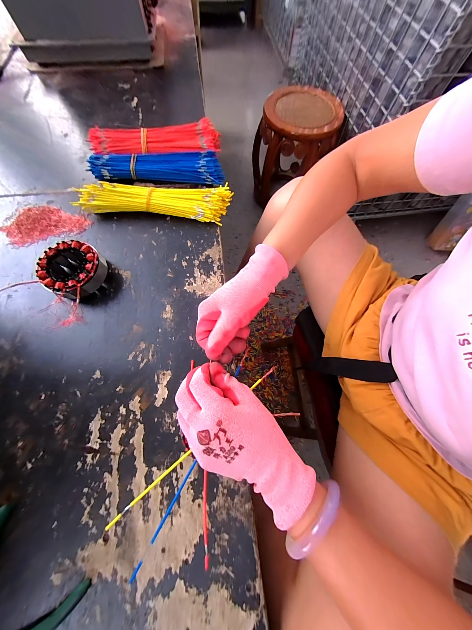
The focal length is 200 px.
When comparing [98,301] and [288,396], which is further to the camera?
[288,396]

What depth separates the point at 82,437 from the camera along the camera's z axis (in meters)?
0.259

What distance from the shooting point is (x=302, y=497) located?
0.554ft

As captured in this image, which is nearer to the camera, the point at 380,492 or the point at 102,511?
the point at 102,511

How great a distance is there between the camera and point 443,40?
1.547 feet

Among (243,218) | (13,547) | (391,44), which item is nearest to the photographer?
(13,547)

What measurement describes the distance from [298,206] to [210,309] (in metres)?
0.175

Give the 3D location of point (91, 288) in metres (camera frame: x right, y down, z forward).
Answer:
(-0.225, -0.041, 0.314)

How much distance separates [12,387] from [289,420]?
757 millimetres

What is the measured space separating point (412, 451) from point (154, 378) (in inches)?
15.25

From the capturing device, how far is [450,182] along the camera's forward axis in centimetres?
19.0

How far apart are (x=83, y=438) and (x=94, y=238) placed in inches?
12.42

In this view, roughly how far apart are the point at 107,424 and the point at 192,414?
0.516 feet

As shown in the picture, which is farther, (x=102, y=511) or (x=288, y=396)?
(x=288, y=396)

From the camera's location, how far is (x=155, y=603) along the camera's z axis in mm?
209

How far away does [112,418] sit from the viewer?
26.6cm

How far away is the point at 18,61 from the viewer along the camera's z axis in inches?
21.12

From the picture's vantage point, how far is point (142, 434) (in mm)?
260

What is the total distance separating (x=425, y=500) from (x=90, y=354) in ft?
1.598

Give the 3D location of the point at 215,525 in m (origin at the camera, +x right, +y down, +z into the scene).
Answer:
(-0.023, 0.238, 0.227)

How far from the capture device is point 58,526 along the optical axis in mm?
229

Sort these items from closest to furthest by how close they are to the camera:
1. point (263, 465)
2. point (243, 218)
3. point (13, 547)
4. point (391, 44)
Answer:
point (263, 465)
point (13, 547)
point (391, 44)
point (243, 218)

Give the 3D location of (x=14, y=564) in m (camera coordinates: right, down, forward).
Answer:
(-0.245, 0.275, 0.222)
